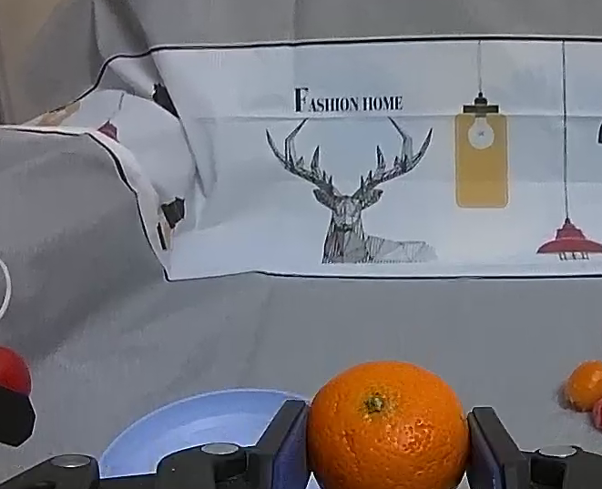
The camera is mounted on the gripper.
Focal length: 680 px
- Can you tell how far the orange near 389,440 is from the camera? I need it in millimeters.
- 116mm
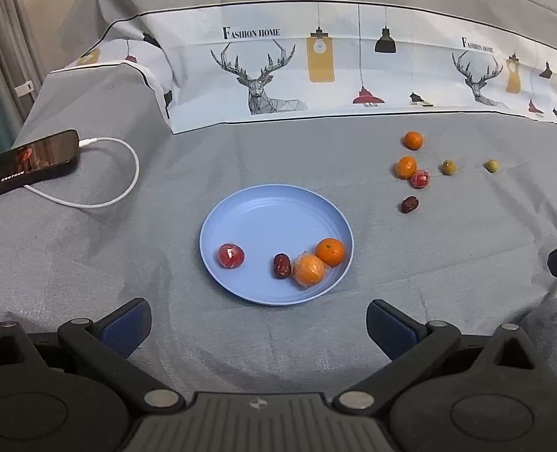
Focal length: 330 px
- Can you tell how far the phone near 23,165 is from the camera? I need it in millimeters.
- 289mm
